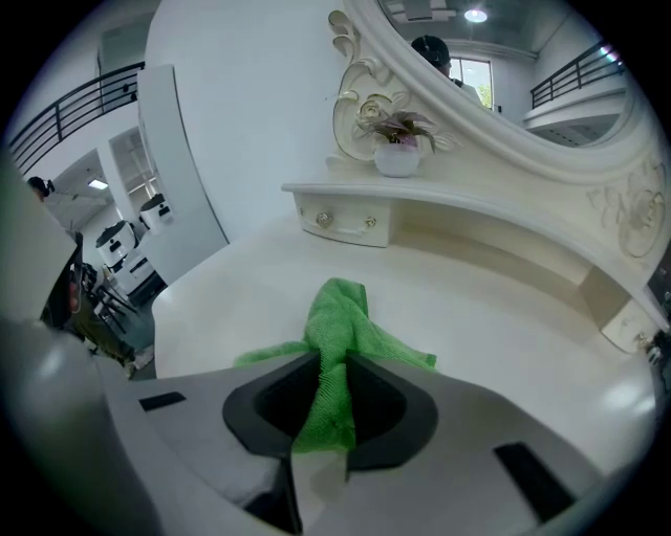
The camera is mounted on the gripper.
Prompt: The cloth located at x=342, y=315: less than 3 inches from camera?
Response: No

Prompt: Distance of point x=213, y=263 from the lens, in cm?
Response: Roughly 25.4 centimetres.

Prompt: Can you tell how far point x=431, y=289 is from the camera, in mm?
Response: Around 158 millimetres.

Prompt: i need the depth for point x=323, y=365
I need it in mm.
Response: 102 millimetres.

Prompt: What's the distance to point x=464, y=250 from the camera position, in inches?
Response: I'd say 7.9 inches.

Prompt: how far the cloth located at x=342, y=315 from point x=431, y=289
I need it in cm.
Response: 10.7 centimetres or so.

